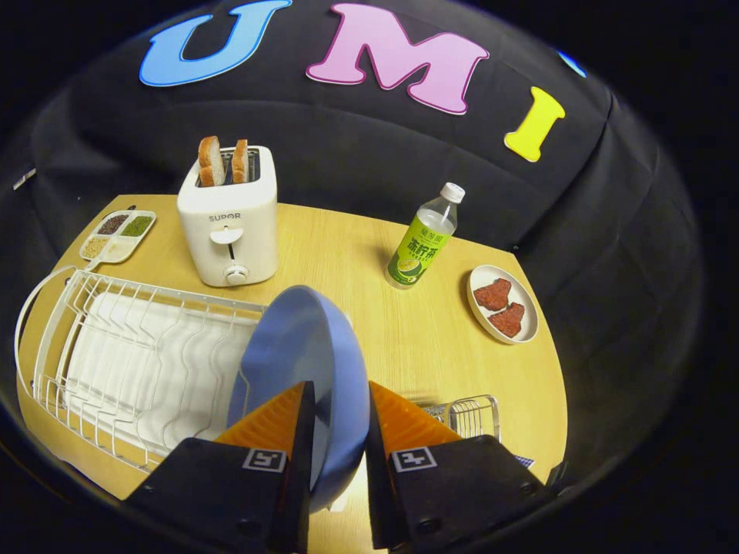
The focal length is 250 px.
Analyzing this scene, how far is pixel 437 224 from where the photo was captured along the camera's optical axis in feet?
1.073

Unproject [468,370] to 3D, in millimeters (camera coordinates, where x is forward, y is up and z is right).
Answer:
(358, -168, 163)

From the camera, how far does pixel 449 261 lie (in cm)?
52.3

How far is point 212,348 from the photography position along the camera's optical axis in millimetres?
256

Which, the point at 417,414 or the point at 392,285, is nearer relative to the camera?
the point at 417,414

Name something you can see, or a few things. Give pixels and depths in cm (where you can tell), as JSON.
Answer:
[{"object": "oval dish", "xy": [504, 304], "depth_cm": 47.4}, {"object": "white toaster", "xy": [230, 223], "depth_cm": 24.1}, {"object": "small wire basket", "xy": [469, 415]}, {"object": "white wire dish rack", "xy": [96, 345]}, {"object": "wooden table", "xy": [342, 253], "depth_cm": 44.7}, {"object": "blue plate", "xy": [295, 345]}]

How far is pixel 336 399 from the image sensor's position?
0.303ft

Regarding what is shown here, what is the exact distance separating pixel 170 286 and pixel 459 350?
0.470 m

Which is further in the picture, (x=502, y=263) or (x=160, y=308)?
(x=502, y=263)

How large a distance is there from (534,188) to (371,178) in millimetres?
532

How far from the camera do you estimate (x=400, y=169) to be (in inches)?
21.08

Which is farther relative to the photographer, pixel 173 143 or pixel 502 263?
pixel 502 263

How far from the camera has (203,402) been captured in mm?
208

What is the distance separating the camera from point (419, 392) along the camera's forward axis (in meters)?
0.309

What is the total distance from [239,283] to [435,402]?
335 mm

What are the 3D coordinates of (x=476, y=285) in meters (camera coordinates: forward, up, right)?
(0.483, -0.019, 0.218)

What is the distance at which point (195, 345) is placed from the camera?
0.817 feet

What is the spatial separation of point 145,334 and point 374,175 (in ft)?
1.856
